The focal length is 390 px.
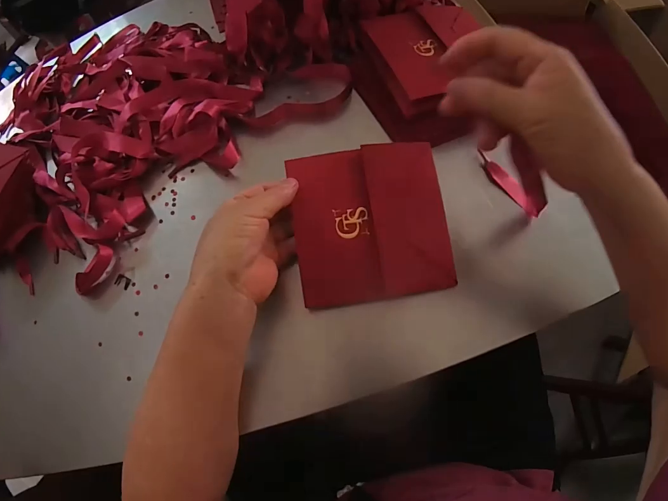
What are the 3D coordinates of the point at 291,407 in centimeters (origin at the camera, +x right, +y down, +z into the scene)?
(-3.8, 14.0, 33.0)

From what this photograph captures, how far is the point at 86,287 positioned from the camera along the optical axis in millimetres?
363

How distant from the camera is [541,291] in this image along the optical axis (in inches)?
13.27

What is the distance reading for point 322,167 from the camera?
1.142ft

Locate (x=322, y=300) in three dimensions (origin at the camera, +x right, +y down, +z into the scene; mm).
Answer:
(-9, 42, 332)

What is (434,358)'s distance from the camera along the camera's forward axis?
33.2 cm

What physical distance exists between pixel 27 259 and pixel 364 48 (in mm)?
486

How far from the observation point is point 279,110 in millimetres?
421

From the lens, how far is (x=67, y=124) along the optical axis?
15.89 inches

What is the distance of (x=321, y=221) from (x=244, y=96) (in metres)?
0.20

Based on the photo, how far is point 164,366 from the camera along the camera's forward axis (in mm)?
263

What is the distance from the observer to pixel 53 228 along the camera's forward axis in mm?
374

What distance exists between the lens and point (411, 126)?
1.268 feet

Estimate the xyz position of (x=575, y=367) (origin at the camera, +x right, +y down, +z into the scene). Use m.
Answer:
(0.742, 0.331, 0.987)

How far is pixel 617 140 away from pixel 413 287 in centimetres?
21.2
